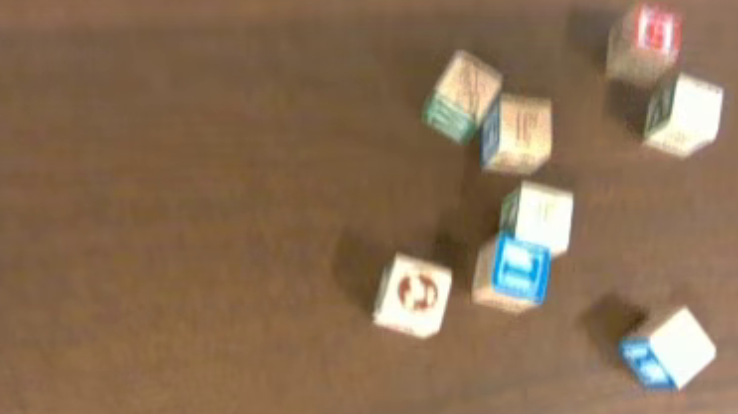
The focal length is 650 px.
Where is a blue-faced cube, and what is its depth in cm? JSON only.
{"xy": [667, 349], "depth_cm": 34.4}
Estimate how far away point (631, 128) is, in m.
0.40
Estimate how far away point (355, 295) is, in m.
0.35
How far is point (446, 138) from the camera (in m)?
0.38
